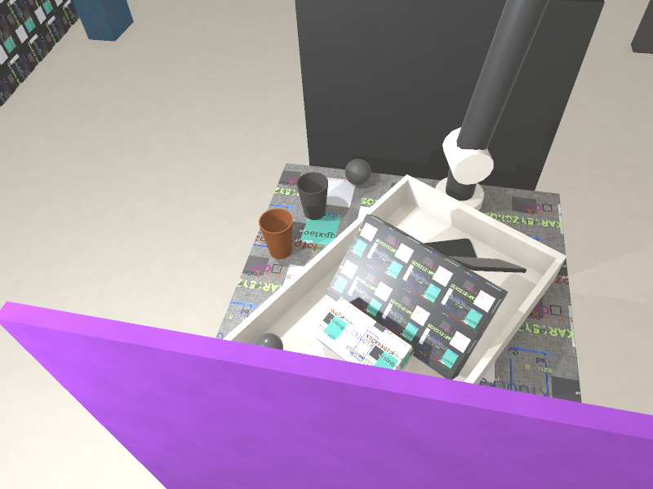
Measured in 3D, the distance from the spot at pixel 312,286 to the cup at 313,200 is 0.21 meters.
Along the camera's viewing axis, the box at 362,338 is 0.94 meters out.
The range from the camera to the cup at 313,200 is 1.18 meters.
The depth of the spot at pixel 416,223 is 1.22 meters.
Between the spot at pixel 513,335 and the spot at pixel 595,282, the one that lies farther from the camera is the spot at pixel 595,282.
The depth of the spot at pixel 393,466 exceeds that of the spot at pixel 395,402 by 0.13 meters.
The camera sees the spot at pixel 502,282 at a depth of 1.10 meters.
